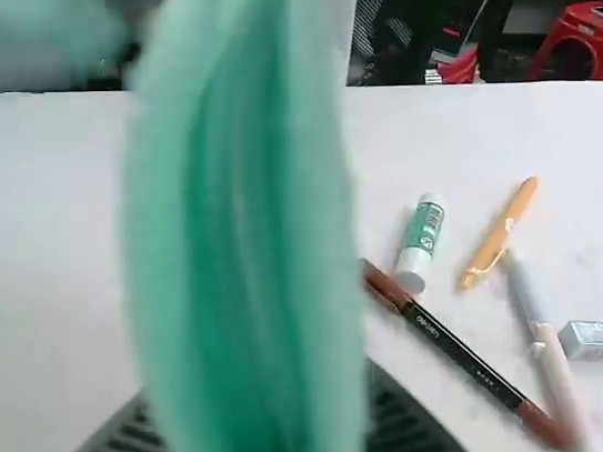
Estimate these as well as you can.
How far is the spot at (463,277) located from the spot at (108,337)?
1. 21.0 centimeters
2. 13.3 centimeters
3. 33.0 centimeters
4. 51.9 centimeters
1.
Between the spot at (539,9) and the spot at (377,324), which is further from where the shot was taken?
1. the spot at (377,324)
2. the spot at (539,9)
2.
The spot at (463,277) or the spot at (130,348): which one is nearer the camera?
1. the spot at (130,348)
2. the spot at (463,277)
1.
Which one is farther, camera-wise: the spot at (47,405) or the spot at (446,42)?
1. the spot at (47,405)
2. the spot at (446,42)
2.
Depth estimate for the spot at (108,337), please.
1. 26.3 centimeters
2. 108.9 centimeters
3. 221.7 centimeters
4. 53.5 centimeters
1.
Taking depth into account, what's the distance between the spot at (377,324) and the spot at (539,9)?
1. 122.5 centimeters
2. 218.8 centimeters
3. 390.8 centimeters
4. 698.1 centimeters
2.
